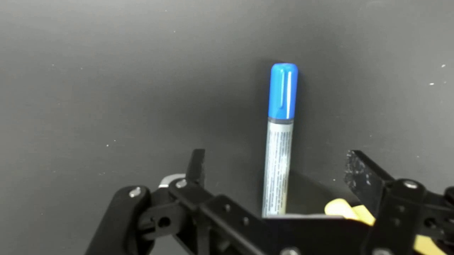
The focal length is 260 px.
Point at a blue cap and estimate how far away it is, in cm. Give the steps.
Location: (284, 70)
Edge pixels: (280, 118), (285, 63)
Size in the image = sqrt((285 - 280)**2 + (118 - 63)**2) = 55 px
True size ~ 3.7 cm
Distance from the camera = focal length * true size / size in the image = 260 * 3.7 / 55 = 17.5 cm
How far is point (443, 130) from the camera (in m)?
0.192
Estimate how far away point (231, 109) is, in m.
0.193
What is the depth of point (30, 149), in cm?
21.1
